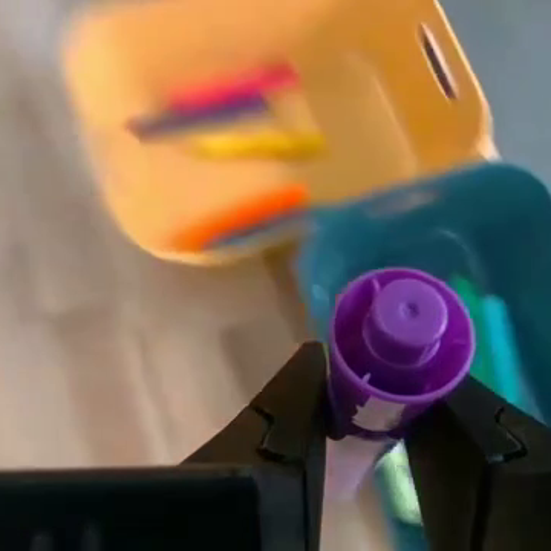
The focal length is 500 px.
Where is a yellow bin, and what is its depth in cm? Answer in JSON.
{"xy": [387, 97], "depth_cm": 34.8}
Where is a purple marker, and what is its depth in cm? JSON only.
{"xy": [400, 343], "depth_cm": 6.5}
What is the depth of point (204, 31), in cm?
28.9
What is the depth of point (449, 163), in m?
0.302
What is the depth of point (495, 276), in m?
0.328
